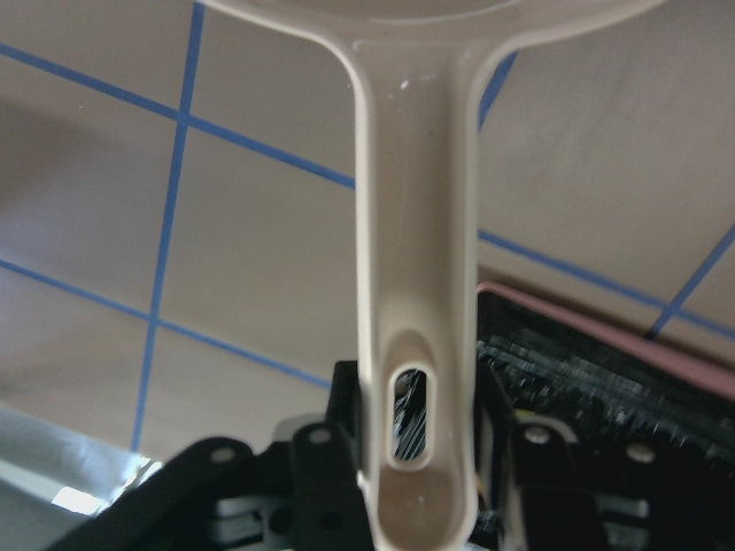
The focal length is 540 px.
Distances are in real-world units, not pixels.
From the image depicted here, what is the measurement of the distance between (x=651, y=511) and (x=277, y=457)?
71 millimetres

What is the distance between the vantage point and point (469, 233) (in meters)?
0.142

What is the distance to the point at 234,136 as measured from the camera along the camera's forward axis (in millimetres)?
481

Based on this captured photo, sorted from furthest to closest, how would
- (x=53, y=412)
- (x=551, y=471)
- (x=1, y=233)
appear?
(x=53, y=412) > (x=1, y=233) > (x=551, y=471)

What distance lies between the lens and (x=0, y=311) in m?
0.630

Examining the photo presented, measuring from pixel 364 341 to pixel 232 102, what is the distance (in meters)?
0.381

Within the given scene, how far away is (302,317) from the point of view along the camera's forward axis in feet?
1.945

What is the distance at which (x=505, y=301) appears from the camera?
507mm

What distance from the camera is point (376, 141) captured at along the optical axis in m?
0.139

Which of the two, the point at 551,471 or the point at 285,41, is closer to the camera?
the point at 551,471

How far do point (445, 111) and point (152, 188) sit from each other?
44.9 centimetres

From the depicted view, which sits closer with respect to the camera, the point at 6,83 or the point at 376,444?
the point at 376,444

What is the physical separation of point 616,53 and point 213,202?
0.374 metres

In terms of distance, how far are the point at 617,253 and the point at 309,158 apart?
30.0 cm

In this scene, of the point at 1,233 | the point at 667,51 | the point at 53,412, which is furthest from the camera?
the point at 53,412

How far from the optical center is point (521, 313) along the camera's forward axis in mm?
505

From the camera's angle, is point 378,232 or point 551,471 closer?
point 551,471

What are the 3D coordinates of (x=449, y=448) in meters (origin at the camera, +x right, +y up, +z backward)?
(0.020, -0.048, -0.147)

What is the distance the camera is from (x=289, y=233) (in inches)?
21.02

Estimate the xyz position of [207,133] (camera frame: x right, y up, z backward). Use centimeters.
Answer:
(-15.2, 12.5, -48.2)

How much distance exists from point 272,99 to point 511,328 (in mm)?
298

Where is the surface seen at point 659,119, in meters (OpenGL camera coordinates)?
(0.231, 0.125, -0.438)

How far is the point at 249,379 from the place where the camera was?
65.5cm
